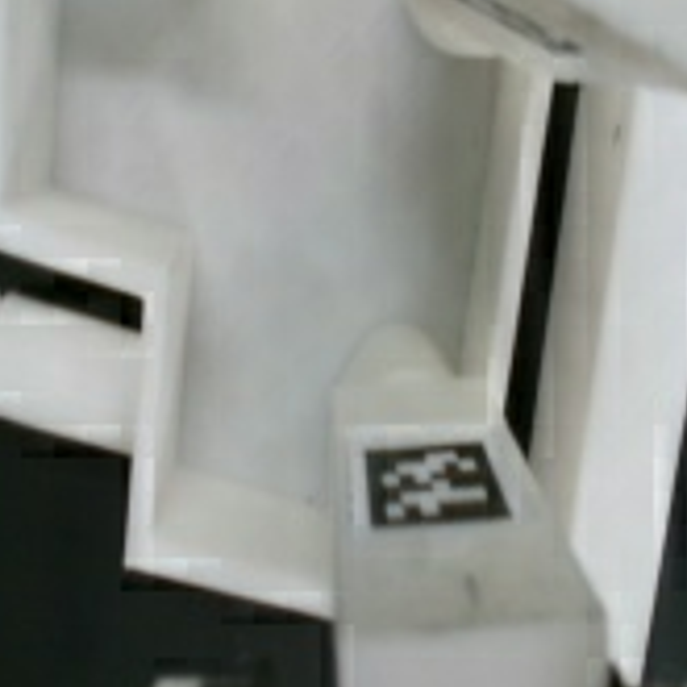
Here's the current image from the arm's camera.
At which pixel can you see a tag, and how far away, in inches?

(430,489), 3.9 inches

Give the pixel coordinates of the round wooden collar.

I don't see a round wooden collar.

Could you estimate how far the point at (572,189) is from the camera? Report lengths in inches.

It's 5.7 inches away.

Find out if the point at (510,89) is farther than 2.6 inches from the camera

yes

